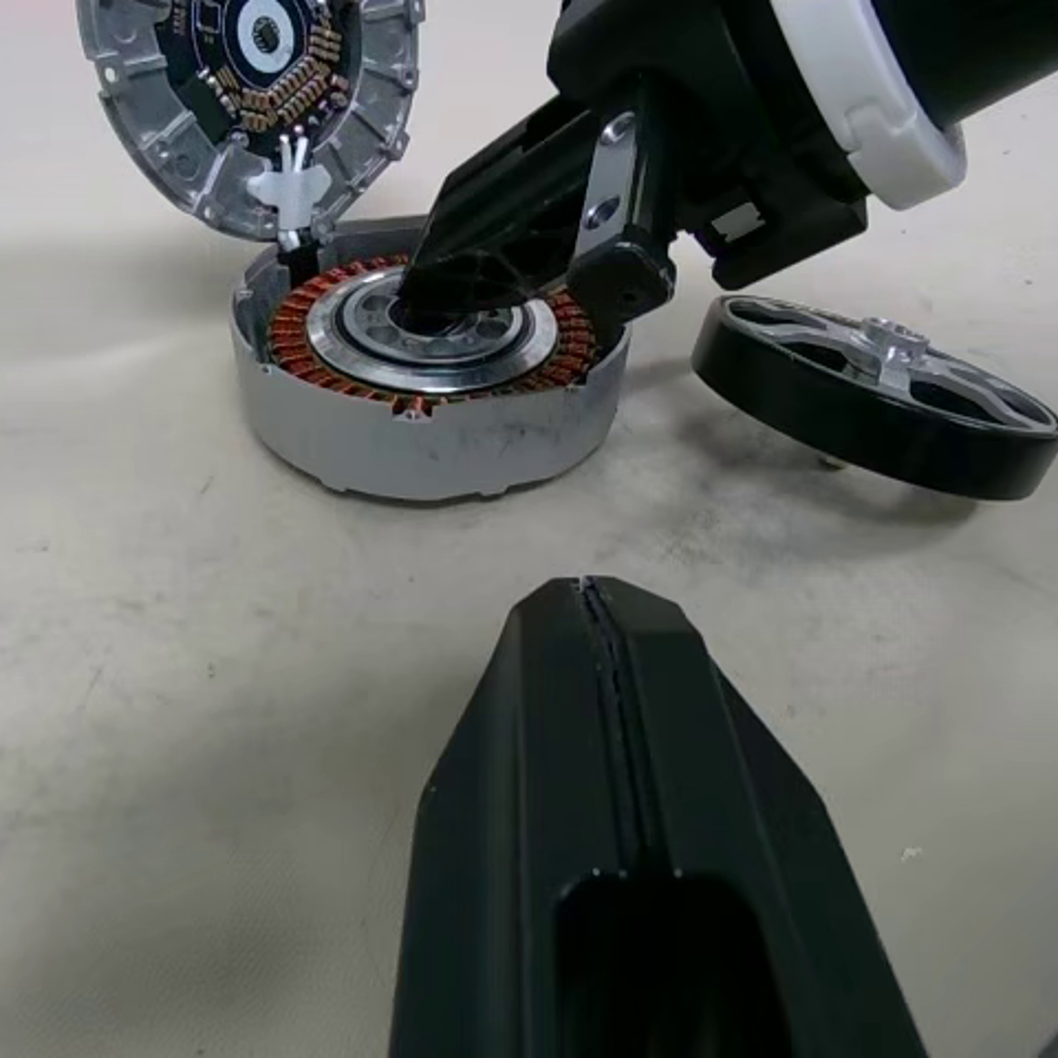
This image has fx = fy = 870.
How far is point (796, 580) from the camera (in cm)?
18.2
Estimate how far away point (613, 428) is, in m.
0.219
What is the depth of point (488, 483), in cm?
18.6
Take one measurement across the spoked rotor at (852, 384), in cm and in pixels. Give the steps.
Physical size ≈ 7.8 cm
Opposite edges: (709, 313), (1040, 479)
Apparent size = √((1040 − 709)² + (479 − 313)²) = 370 px
